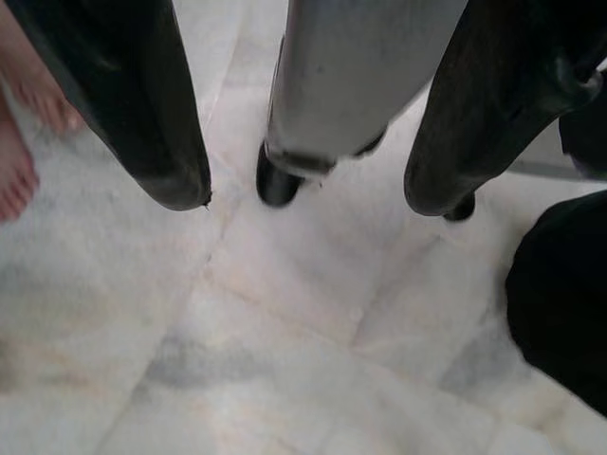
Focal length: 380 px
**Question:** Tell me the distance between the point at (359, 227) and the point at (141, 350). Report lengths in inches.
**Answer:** Straight line: 15.6 inches.

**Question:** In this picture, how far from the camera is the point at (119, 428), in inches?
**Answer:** About 23.2 inches.

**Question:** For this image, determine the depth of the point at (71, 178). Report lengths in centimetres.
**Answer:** The point at (71, 178) sits about 57.7 centimetres away.

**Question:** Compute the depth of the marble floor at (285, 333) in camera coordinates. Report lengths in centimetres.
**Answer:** About 61.8 centimetres from the camera.

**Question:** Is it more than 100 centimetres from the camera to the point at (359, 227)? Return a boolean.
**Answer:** False

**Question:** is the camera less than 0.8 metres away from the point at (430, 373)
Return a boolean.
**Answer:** True

